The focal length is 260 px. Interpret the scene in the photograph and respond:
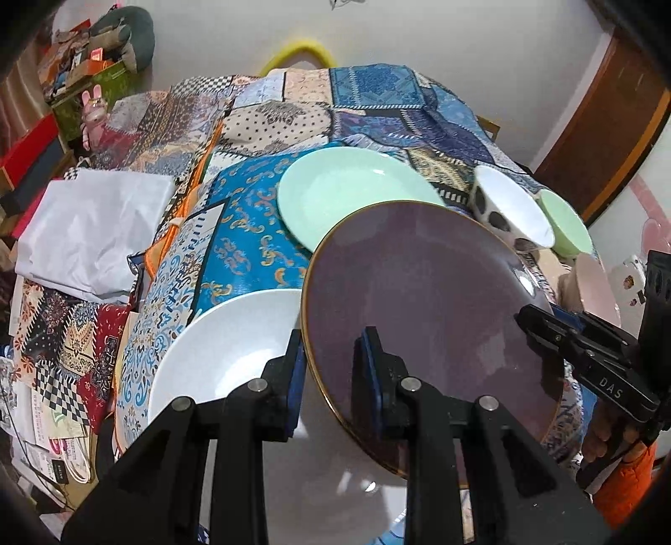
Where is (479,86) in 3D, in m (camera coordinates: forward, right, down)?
(1.172, 0.948, -1.213)

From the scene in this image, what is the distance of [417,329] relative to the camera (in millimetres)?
139

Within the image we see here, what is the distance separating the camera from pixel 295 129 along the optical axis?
0.450 m

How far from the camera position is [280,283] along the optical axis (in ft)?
0.650

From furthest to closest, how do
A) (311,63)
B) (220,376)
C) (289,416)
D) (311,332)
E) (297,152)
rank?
(311,63), (297,152), (220,376), (311,332), (289,416)

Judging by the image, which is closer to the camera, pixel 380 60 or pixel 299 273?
pixel 299 273

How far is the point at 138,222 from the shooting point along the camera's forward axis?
1.158 feet

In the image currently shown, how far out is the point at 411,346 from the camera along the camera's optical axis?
0.132 m

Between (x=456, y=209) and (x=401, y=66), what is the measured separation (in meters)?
0.627

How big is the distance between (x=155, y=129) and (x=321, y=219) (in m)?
0.730

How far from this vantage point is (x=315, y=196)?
10.04 inches

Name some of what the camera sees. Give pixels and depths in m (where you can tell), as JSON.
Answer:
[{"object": "white plate", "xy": [227, 348], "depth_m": 0.155}, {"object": "mint green plate", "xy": [348, 197], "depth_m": 0.266}, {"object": "wooden door", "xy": [608, 126]}, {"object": "folded pale sheet", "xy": [92, 227]}]

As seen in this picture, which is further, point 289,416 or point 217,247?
point 217,247

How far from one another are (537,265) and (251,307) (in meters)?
0.341

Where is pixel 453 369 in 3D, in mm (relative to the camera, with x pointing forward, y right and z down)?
(130, 68, 57)

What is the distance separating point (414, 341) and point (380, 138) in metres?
0.339

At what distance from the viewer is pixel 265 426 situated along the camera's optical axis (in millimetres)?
64

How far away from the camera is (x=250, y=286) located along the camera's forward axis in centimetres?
18.8
